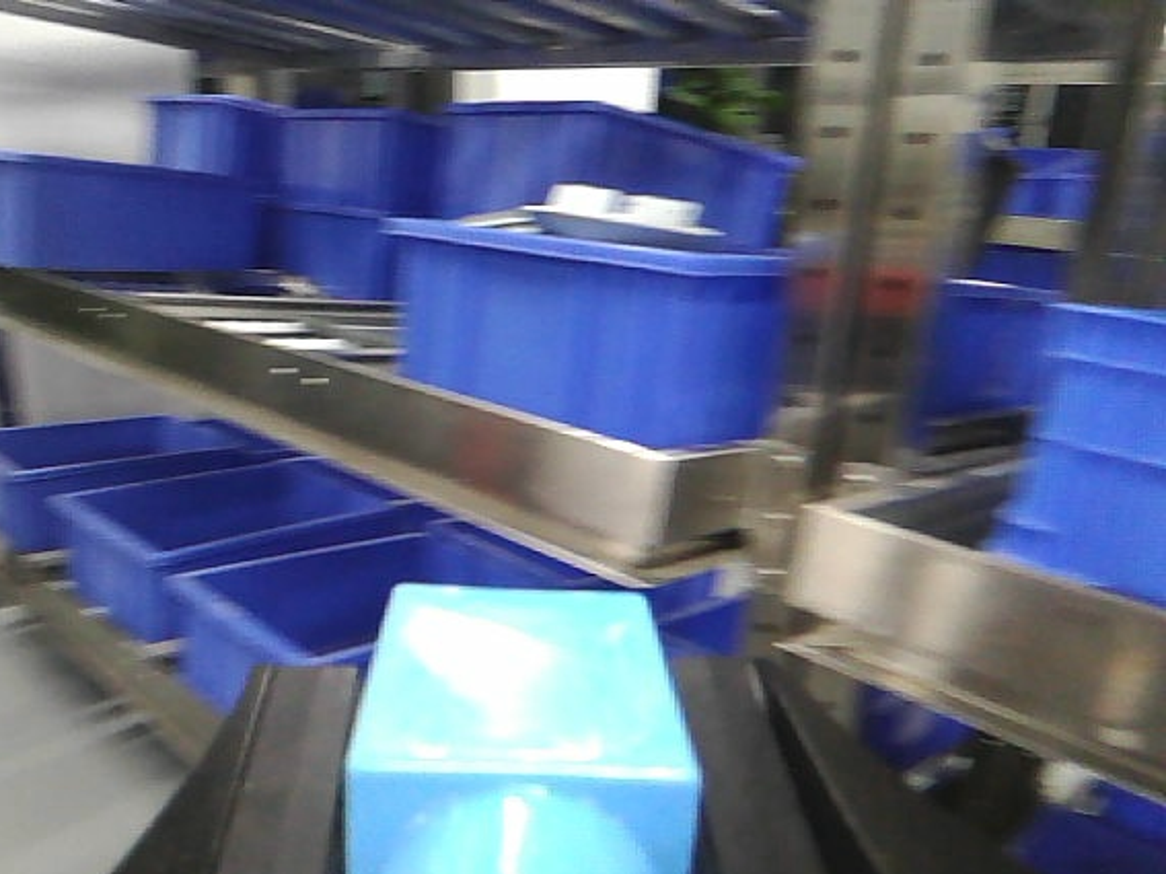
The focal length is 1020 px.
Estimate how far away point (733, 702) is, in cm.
10.8
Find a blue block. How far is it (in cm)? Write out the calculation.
Position in the image: (521, 710)
Opposite edges: (344, 785), (702, 785)
Apparent size = 702 - 344 = 358 px
Physical size ≈ 3.2 cm
Distance = focal length * physical size / apparent size = 1020 * 3.2 / 358 = 9.1 cm
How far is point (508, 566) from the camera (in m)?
1.642
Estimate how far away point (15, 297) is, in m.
1.565
